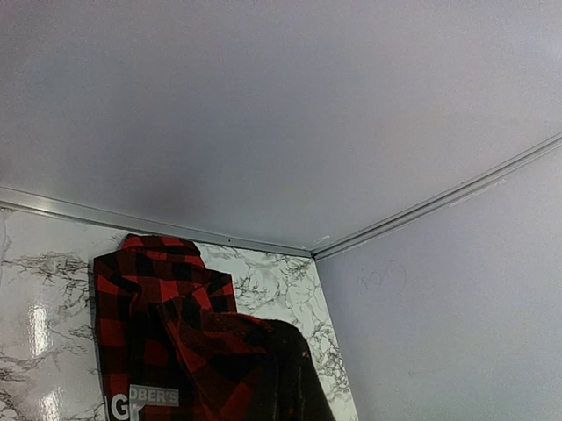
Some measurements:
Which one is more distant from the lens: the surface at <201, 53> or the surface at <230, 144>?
surface at <230, 144>
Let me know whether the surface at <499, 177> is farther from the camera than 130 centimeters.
No
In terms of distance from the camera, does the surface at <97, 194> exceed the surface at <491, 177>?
No
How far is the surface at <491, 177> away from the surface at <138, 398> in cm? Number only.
93.1
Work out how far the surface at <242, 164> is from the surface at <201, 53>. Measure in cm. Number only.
19.7
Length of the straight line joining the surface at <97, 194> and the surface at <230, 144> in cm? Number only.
21.6
